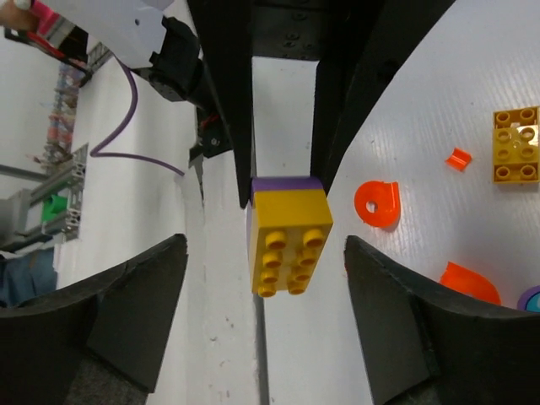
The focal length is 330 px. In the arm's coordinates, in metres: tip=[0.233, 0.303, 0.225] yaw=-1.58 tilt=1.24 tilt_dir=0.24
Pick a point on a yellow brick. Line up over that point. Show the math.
Yellow brick: at (516, 145)
Where the gripper would land: (264, 242)
Error right in the image: about 0.103 m
Error up in the image: about 0.094 m
Image right, in the arm's axes = (cos(yaw), sin(yaw)) = (cos(-1.58), sin(-1.58)) = (-0.009, -1.000)
Image up, in the arm's axes = (-sin(yaw), cos(yaw)) = (1.000, -0.009)
Move = error right * image right + error up * image up = 0.103 * (-0.009, -1.000) + 0.094 * (1.000, -0.009) = (0.093, -0.104) m
Target = tip + move = (0.233, 0.303) + (0.093, -0.104) = (0.326, 0.199) m
Distance to move = sqrt(0.093^2 + (-0.104)^2) = 0.140 m
Already lined up (within 0.02 m)? 0.140 >= 0.02, so no
